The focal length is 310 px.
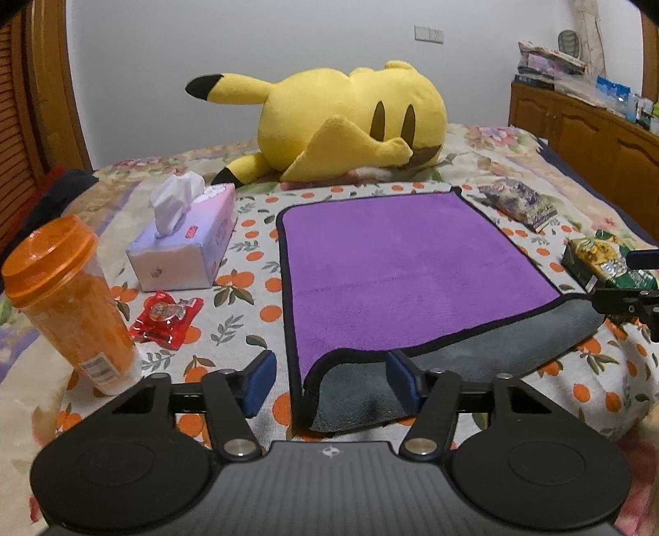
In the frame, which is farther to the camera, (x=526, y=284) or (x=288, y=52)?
(x=288, y=52)

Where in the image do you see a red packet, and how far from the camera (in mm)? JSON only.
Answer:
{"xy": [167, 313], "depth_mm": 254}

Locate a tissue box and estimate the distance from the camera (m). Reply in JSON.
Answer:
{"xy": [185, 247], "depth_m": 0.269}

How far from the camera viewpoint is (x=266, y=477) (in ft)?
0.16

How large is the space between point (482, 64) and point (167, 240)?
1913mm

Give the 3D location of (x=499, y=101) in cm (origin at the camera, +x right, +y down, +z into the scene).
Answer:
(103.8, -114.2, 143.9)

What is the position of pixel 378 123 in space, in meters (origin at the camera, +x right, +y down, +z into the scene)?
(0.085, -0.301, 0.512)

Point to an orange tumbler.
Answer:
(66,300)

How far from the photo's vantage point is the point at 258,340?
248 millimetres

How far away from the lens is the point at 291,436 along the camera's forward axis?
0.603ft

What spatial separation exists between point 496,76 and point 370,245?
1826mm

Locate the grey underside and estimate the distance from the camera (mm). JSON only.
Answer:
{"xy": [474, 358], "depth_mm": 208}

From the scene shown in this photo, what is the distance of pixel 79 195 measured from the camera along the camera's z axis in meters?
0.52

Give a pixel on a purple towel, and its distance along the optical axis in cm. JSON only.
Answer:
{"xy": [408, 276], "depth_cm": 30.4}

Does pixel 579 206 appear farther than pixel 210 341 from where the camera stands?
Yes

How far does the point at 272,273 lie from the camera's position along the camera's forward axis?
0.32 m

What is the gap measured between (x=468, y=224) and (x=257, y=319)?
0.989 feet

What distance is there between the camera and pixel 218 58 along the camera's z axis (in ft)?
3.73

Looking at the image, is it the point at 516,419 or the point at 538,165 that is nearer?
the point at 516,419

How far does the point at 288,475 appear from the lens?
51 mm

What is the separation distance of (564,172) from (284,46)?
1346 mm

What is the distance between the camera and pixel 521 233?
37.8cm

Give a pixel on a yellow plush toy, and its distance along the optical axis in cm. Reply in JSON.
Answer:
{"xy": [350, 124], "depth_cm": 43.4}
